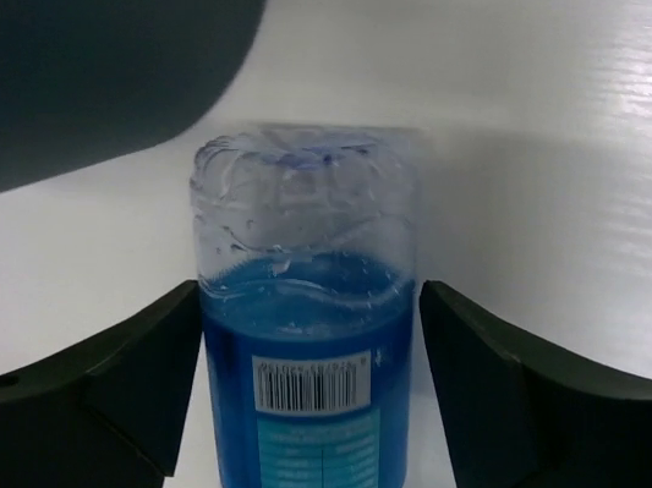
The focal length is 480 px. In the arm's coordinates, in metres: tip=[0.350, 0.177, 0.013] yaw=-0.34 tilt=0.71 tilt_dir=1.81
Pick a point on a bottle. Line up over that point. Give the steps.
Bottle: at (311, 411)
Spot straight below the gripper: (311, 291)
Error right in the picture: about 0.014 m
Error up in the picture: about -0.018 m
Picture right, in the arm's axes = (cos(yaw), sin(yaw)) = (cos(-0.34), sin(-0.34)) = (0.943, -0.333)
Picture up, in the arm's axes = (-sin(yaw), cos(yaw)) = (0.333, 0.943)
Move = error right * picture right + error up * picture up = 0.014 * (0.943, -0.333) + (-0.018) * (0.333, 0.943) = (0.007, -0.022) m
New position = tip + move = (0.350, 0.177) + (0.007, -0.022) = (0.357, 0.155) m
Distance to move = sqrt(0.007^2 + (-0.022)^2) = 0.023 m
Lined up before the move (within 0.02 m)? 0.023 >= 0.02, so no
